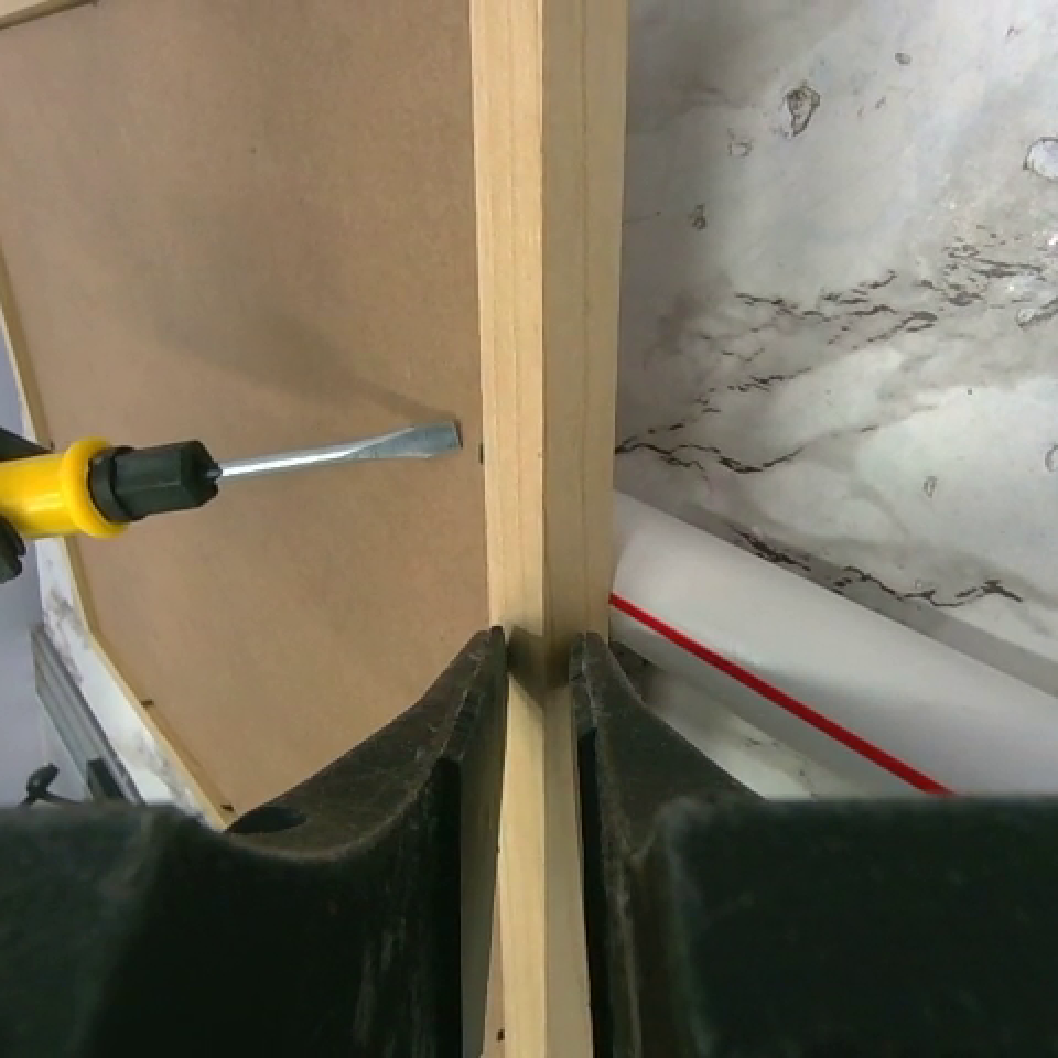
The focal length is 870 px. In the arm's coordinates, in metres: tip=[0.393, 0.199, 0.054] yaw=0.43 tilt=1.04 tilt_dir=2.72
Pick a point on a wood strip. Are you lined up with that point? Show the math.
Wood strip: pixel (547, 56)
Spot straight below the gripper: (537, 648)
Offset right in the image ≈ 0.022 m
Offset up in the image ≈ 0.086 m
Image right, in the arm's axes = (cos(yaw), sin(yaw)) = (cos(0.43), sin(0.43)) = (0.909, 0.417)
Image up, in the arm's axes = (-sin(yaw), cos(yaw)) = (-0.417, 0.909)
Move = offset right × image right + offset up × image up = 0.022 × (0.909, 0.417) + 0.086 × (-0.417, 0.909) = (-0.016, 0.087) m
Goal = tip + move = (0.393, 0.199) + (-0.016, 0.087) = (0.377, 0.286) m
Distance to move = √((-0.016)² + 0.087²) = 0.088 m
Lined up (within 0.02 m)? 0.088 ≥ 0.02, so no
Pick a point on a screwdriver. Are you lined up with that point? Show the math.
Screwdriver: pixel (95, 486)
Spot straight below the gripper: (537, 648)
Offset right in the image ≈ -0.061 m
Offset up in the image ≈ 0.028 m
Image right, in the arm's axes = (cos(yaw), sin(yaw)) = (cos(0.43), sin(0.43)) = (0.909, 0.417)
Image up, in the arm's axes = (-sin(yaw), cos(yaw)) = (-0.417, 0.909)
Move = offset right × image right + offset up × image up = -0.061 × (0.909, 0.417) + 0.028 × (-0.417, 0.909) = (-0.067, 0.000) m
Goal = tip + move = (0.393, 0.199) + (-0.067, 0.000) = (0.326, 0.199) m
Distance to move = √((-0.067)² + 0.000²) = 0.067 m
Lined up (within 0.02 m)? 0.067 ≥ 0.02, so no
